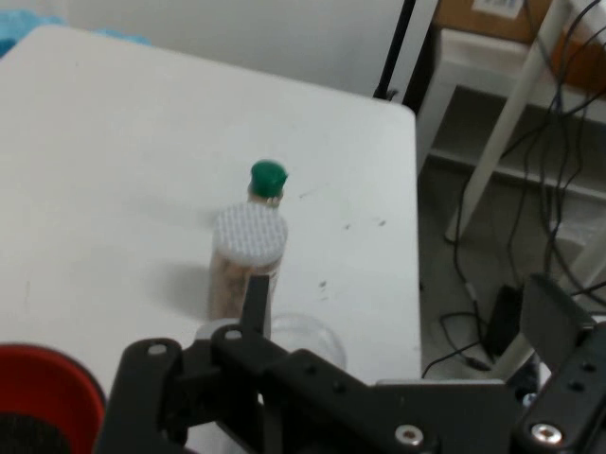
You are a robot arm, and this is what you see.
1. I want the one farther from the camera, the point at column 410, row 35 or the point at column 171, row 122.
The point at column 410, row 35.
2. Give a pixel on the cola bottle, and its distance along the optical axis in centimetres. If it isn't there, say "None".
None
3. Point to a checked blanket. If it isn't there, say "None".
None
